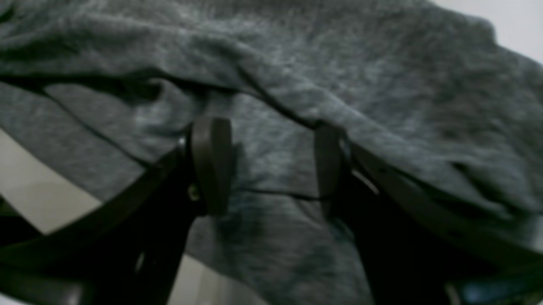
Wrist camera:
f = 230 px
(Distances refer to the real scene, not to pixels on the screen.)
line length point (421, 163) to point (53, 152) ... 184 millimeters.
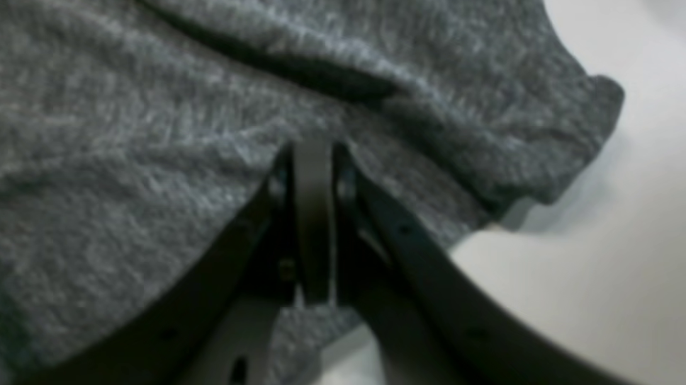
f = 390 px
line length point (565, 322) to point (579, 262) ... 22 millimeters.
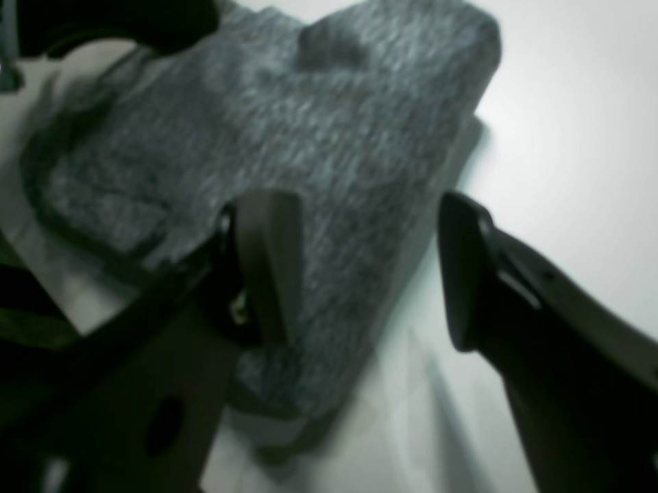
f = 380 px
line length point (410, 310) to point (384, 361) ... 25 millimeters.
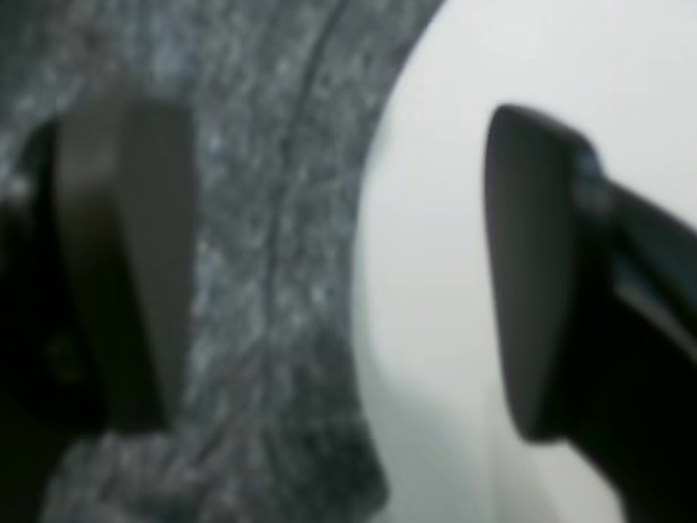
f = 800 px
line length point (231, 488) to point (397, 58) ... 92 millimeters.
